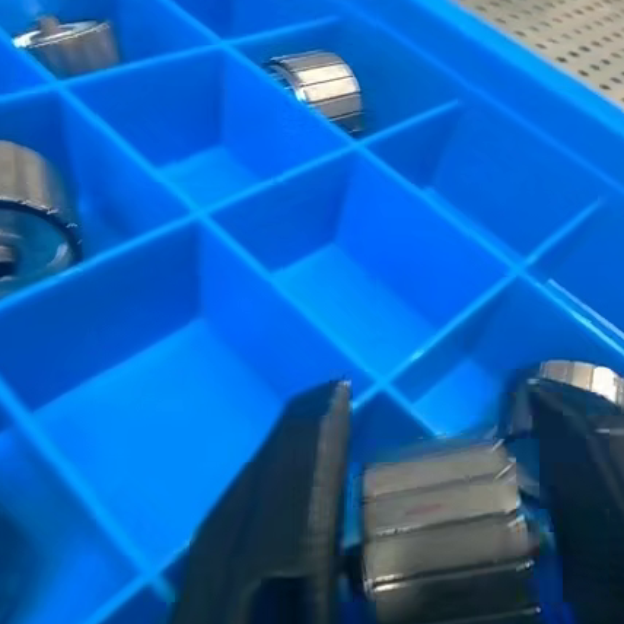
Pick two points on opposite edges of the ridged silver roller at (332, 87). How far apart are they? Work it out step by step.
Physical span ≈ 2.9 cm
Endpoints: (284, 55), (362, 107)
Span in the image = √((362 - 284)² + (107 - 55)²) = 94 px
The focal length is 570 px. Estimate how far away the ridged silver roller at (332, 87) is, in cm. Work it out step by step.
Distance = focal length × physical span / span in the image = 570 × 2.9 / 94 = 17.6 cm
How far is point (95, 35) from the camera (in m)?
0.172
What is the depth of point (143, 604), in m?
0.088
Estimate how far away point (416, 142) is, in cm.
18.0
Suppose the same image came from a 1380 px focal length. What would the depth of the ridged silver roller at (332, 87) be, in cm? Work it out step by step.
Distance = focal length × physical span / span in the image = 1380 × 2.9 / 94 = 42.6 cm
